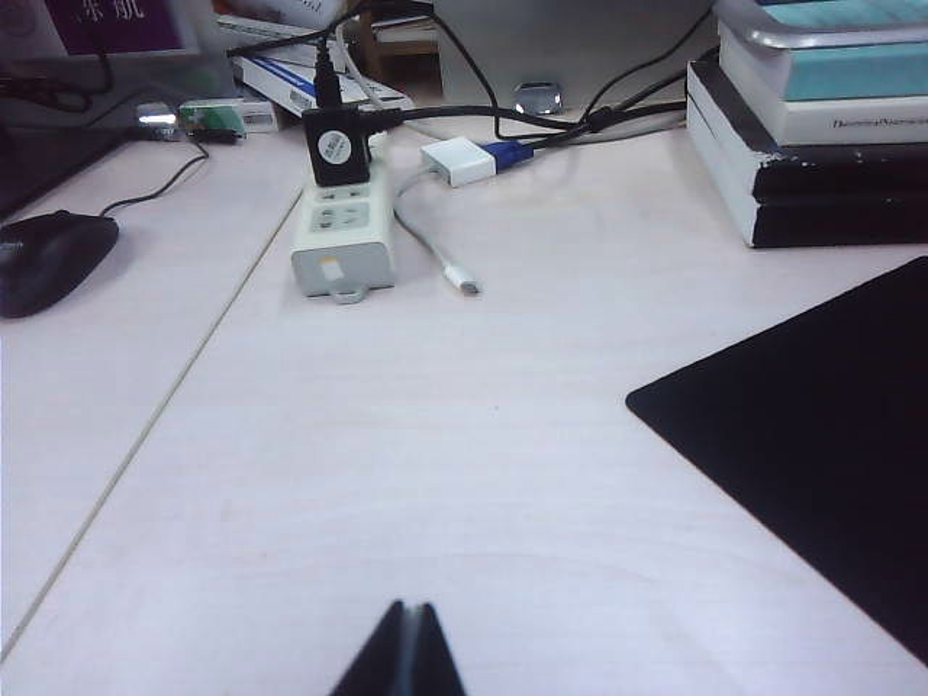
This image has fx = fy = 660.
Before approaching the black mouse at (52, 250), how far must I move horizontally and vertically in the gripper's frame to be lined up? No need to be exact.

It's 26 centimeters to the left and 7 centimeters down.

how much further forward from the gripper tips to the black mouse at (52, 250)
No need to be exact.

33 centimeters along the approach axis.

